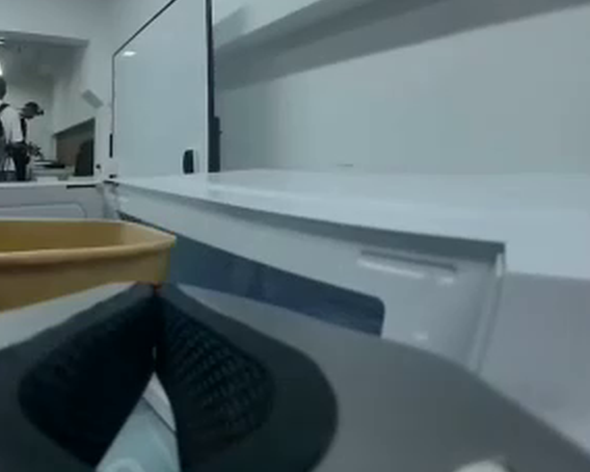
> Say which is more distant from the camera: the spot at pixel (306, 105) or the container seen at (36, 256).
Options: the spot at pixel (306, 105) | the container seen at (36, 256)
the spot at pixel (306, 105)
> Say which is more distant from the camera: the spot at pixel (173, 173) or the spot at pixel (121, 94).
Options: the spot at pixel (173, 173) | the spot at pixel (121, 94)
the spot at pixel (121, 94)
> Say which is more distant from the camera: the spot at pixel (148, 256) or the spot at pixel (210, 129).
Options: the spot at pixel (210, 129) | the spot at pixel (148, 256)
the spot at pixel (210, 129)
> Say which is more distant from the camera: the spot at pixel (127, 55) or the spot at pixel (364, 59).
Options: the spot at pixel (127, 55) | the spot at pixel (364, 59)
the spot at pixel (127, 55)
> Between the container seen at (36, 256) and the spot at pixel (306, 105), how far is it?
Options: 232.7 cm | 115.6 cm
115.6 cm
